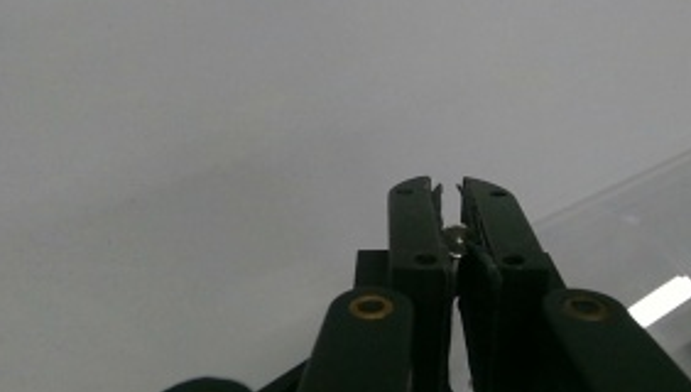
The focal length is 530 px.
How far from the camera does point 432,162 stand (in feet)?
0.529

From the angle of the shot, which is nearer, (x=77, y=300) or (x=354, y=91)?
(x=77, y=300)

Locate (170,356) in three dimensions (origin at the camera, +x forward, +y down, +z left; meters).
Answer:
(0.139, 0.041, 0.044)

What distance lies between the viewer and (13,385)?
0.444 ft

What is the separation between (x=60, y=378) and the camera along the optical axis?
13.6 centimetres

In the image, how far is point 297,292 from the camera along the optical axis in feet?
0.479

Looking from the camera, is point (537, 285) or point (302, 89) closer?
point (537, 285)

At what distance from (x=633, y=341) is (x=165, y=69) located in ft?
0.489

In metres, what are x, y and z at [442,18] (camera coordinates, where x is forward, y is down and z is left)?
(0.180, -0.061, -0.033)

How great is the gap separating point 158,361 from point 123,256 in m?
0.030

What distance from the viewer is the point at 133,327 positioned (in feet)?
0.463

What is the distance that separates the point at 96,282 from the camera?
0.144 m

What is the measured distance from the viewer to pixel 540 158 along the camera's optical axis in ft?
0.538

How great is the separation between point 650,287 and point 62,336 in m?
0.162

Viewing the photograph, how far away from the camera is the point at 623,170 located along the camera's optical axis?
0.164 m

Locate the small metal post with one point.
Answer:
(456, 233)

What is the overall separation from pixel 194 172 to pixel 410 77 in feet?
0.239

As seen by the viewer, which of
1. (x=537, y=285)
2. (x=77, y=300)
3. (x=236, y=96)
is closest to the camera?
(x=537, y=285)
